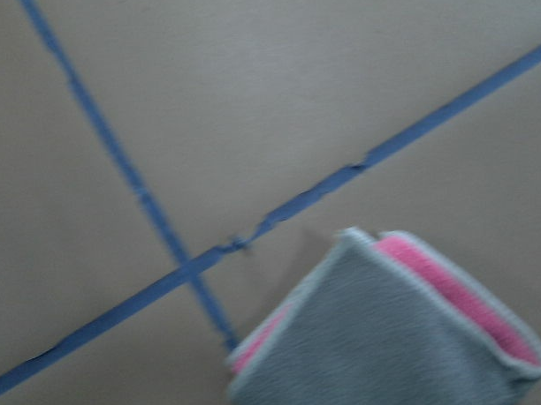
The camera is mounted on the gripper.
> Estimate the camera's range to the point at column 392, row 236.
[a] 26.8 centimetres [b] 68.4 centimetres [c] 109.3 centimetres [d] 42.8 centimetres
a
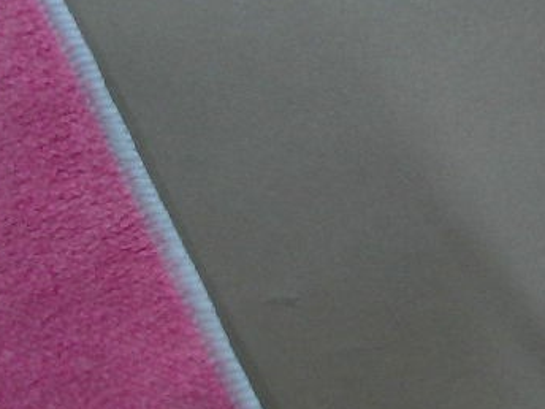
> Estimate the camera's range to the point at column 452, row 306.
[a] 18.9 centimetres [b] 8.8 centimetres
a
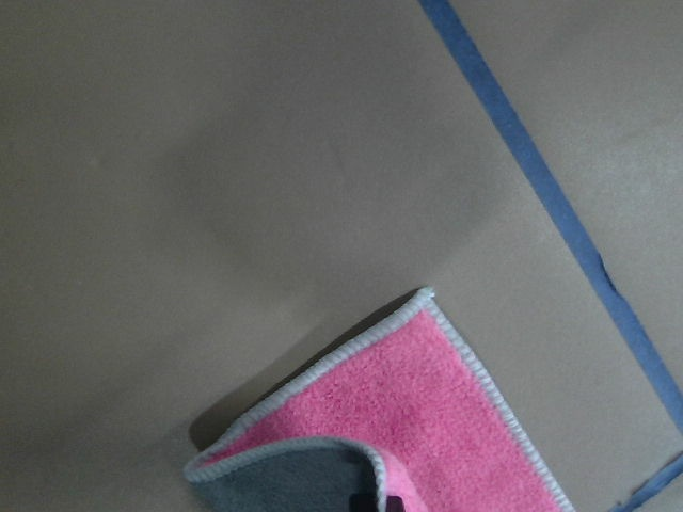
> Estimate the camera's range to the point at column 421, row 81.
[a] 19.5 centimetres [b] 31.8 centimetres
a
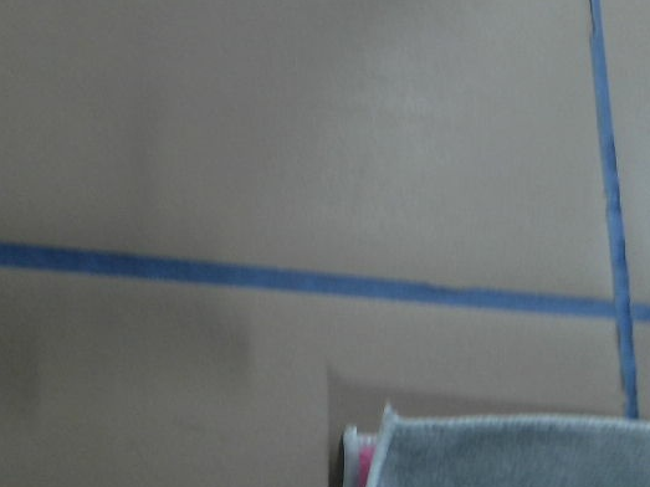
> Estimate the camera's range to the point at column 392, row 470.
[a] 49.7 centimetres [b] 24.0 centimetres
b
